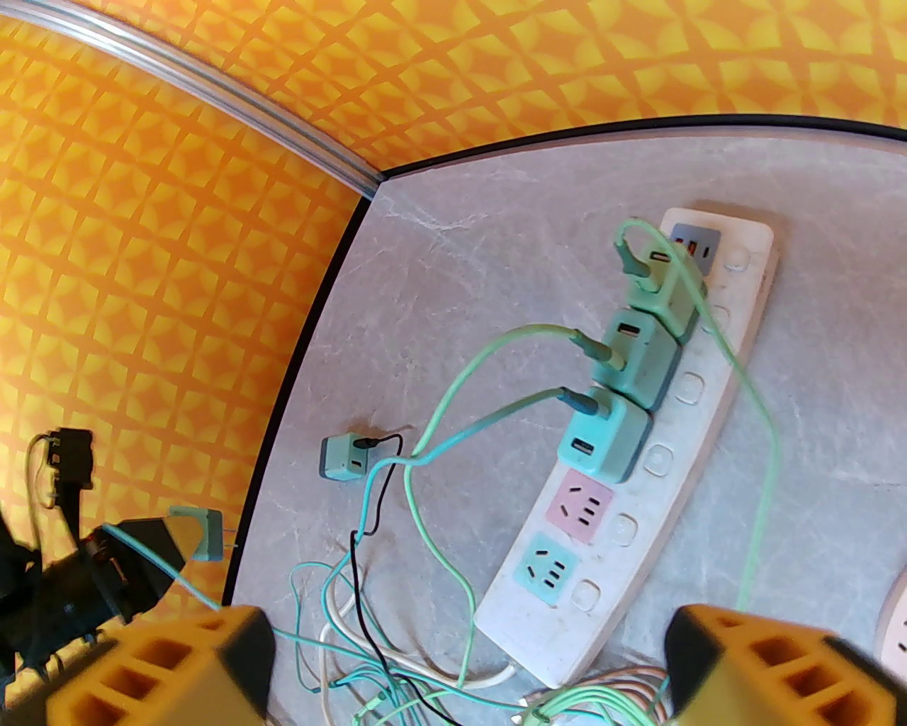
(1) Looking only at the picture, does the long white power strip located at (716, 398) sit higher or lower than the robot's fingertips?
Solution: Higher.
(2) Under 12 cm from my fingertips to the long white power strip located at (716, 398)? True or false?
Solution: False.
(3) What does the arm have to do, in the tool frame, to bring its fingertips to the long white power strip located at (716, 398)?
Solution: 13.3 cm right, 2.1 cm down, 13.8 cm forward.
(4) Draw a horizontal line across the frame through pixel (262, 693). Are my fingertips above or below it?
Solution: Above.
